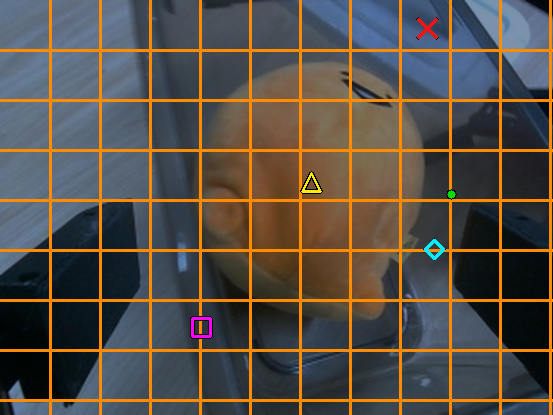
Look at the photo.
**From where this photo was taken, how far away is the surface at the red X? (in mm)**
381 mm.

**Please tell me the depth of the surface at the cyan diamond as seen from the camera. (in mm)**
279 mm.

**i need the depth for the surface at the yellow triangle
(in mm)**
165 mm.

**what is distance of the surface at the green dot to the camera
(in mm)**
301 mm.

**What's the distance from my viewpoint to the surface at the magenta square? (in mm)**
234 mm.

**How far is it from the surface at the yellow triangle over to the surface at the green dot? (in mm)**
183 mm.

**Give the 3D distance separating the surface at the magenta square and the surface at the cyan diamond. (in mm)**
175 mm.

